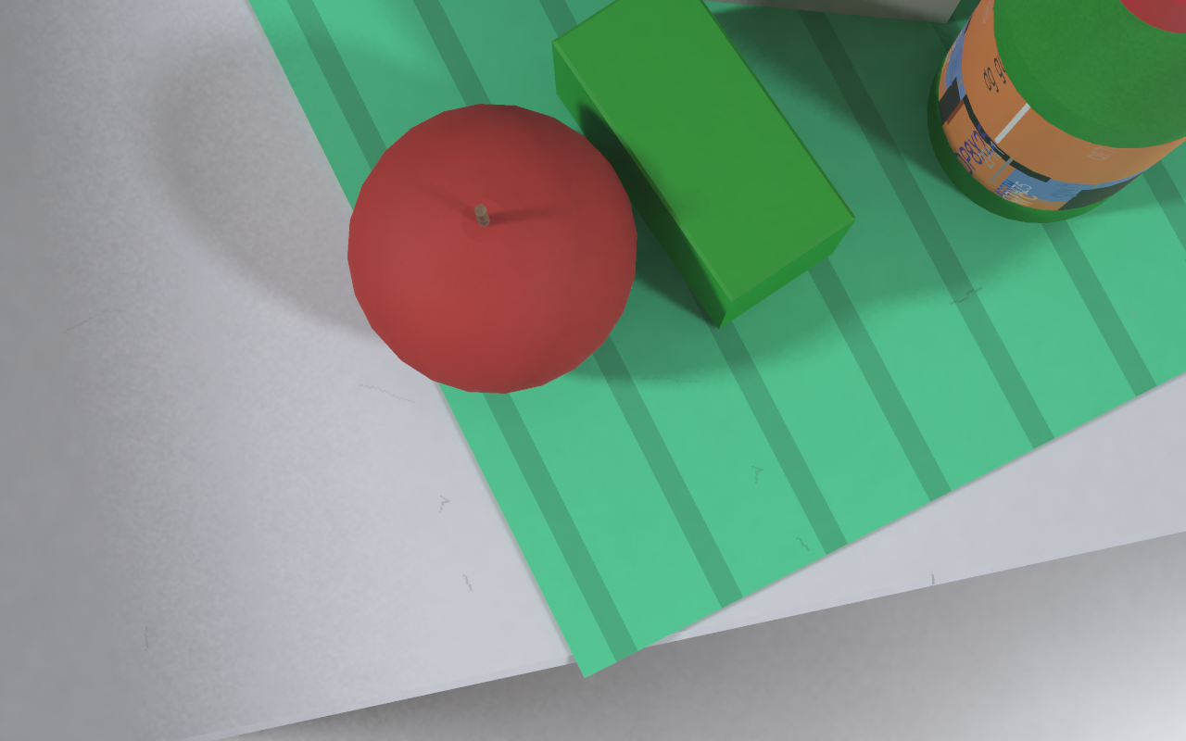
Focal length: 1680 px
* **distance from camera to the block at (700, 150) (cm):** 37.8
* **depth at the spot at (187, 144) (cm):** 42.4
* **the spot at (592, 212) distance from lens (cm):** 36.5
